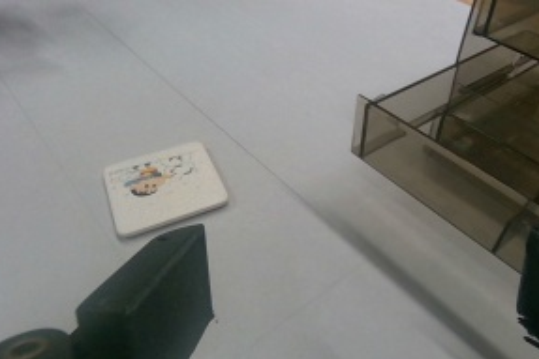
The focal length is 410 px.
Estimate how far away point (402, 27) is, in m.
0.370
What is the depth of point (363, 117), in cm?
17.5
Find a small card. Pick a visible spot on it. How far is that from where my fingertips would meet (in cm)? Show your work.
Where the fingertips would meet: at (360, 249), depth ~ 11.2 cm
Small card: at (164, 185), depth ~ 21.9 cm
Forward = object depth - fingertip depth = 21.9 - 11.2 = 10.7 cm
Right of the fingertips ~ -9.7 cm
Down from the fingertips ~ -2.8 cm
Straight-line distance = sqrt(forward**2 + right**2 + down**2) = sqrt(10.7**2 + (-9.7)**2 + (-2.8)**2) = 14.7 cm
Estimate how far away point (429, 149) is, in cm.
15.7
